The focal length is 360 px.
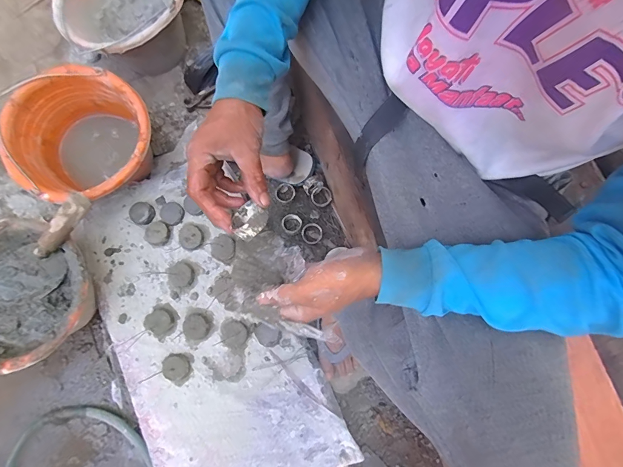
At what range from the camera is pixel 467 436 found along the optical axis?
326 mm

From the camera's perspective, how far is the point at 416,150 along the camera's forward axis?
41.9 cm

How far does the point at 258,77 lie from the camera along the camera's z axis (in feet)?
1.215

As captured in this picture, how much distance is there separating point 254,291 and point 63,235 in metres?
0.403

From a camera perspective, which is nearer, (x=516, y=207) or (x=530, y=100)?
(x=530, y=100)

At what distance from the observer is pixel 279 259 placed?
16.11 inches

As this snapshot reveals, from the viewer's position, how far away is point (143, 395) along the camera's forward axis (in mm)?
646

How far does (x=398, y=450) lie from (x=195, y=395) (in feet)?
1.290

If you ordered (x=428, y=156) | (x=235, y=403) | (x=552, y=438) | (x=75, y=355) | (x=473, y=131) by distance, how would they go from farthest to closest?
(x=75, y=355) → (x=235, y=403) → (x=428, y=156) → (x=473, y=131) → (x=552, y=438)

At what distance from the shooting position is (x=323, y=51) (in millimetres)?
448

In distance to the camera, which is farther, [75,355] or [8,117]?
[75,355]

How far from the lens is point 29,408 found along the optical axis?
70.0 cm

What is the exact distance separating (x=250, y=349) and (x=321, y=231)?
27.4cm

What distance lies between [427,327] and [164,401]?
0.508 meters

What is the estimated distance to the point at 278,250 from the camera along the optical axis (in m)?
0.417

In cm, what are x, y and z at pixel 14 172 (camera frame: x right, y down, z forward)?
(-51.4, -10.5, 62.6)

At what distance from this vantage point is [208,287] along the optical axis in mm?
684

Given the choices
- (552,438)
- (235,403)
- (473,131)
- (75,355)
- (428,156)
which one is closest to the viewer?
(552,438)

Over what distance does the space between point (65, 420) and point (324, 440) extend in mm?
500

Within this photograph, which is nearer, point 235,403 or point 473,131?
point 473,131

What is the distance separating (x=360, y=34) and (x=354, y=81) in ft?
0.220

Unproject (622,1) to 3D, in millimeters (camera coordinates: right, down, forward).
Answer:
(174, -130, 202)

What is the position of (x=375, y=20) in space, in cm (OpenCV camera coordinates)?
(8.1, -27.1, 45.9)
